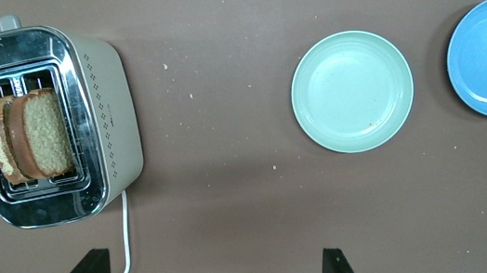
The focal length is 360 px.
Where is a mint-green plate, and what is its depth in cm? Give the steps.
Location: (351, 92)
Edge pixels: (309, 135), (396, 48)
Size in the image = √((396 − 309)² + (135 − 48)²) = 123 px
Physical size ≈ 19.9 cm
Distance = focal length × physical size / size in the image = 360 × 19.9 / 123 = 58.2 cm
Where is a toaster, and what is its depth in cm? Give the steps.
Location: (17, 60)
Edge pixels: (25, 27), (83, 218)
Size in the image = √((83 − 25)² + (218 − 27)²) = 200 px
Physical size ≈ 24.5 cm
Distance = focal length × physical size / size in the image = 360 × 24.5 / 200 = 44.1 cm
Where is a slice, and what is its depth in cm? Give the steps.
Location: (39, 138)
Edge pixels: (27, 93), (49, 176)
Size in the image = √((49 − 27)² + (176 − 93)²) = 86 px
Physical size ≈ 10.0 cm
Distance = focal length × physical size / size in the image = 360 × 10.0 / 86 = 41.9 cm
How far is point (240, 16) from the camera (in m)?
0.60
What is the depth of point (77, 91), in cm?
43.6
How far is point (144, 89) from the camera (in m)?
0.61
